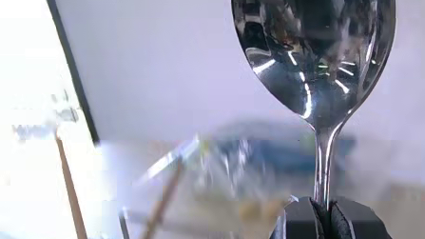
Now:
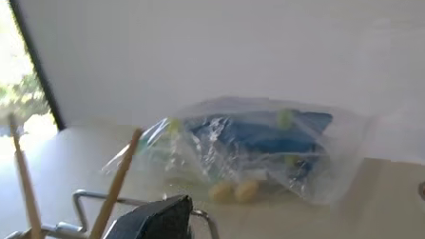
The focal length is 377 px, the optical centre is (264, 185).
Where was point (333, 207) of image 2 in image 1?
hidden
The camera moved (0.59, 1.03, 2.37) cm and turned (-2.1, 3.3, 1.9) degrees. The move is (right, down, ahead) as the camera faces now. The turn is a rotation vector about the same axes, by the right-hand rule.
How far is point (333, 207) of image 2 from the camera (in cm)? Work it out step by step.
In image 1: hidden, so can't triangulate
Estimated depth ≈ 53.5 cm
